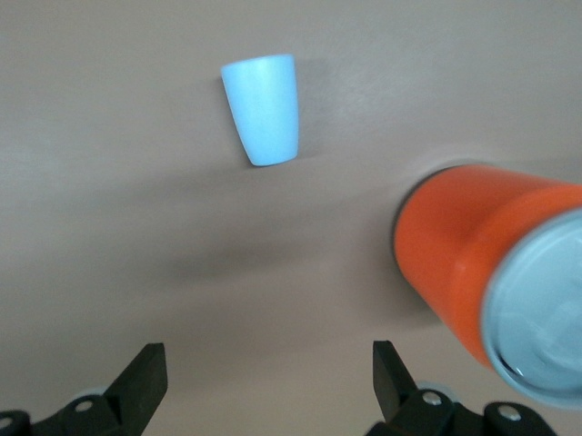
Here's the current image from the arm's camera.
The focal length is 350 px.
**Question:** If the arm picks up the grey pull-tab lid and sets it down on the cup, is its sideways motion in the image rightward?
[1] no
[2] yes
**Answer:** 1

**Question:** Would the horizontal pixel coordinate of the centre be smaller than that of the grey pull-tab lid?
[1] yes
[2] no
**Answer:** 1

